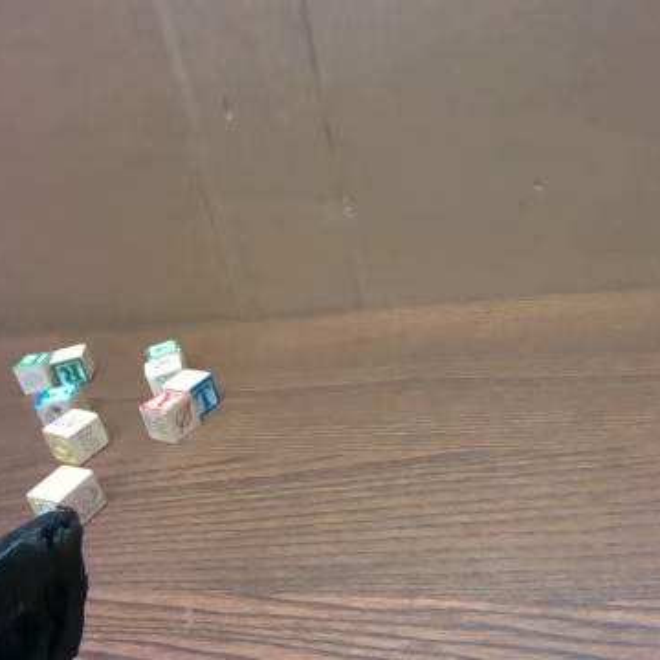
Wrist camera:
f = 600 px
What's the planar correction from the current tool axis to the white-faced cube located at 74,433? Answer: left by 0.249 meters / down by 0.191 meters
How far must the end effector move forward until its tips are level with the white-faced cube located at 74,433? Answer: roughly 0.306 meters
